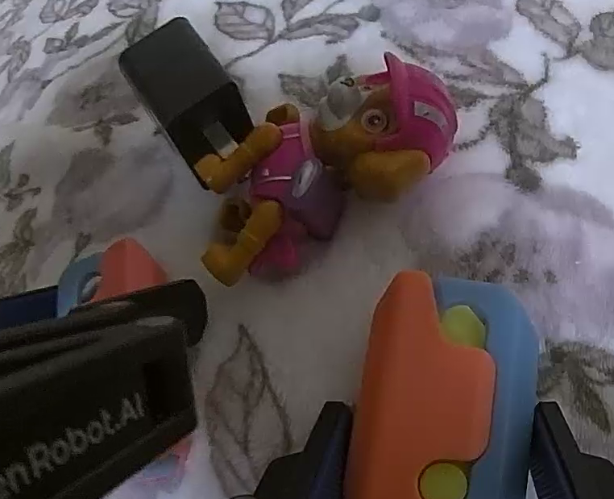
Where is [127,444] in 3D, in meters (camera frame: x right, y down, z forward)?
(-0.025, 0.024, 0.059)

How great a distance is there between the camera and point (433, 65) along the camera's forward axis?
17.6cm

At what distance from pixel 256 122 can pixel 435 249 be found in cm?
8.6

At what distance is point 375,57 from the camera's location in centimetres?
18.5

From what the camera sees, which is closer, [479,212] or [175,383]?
[175,383]

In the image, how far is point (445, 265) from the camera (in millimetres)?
136

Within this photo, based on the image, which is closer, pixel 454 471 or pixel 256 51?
pixel 454 471

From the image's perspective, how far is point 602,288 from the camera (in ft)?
0.394

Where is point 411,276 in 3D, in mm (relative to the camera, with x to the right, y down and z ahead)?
(24, 6, 114)

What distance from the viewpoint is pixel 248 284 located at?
5.91 inches

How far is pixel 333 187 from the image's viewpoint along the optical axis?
0.459ft

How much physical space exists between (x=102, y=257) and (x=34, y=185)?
0.095 metres

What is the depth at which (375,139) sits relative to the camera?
0.131 m

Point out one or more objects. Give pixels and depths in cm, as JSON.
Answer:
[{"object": "pup figurine", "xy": [338, 160], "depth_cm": 13.7}, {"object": "orange-and-blue toy", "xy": [443, 426], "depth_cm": 9.7}]

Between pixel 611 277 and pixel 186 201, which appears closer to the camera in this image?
pixel 611 277

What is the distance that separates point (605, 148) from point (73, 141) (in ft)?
0.715

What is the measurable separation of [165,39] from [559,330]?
6.29 inches

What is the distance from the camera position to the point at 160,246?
0.168m
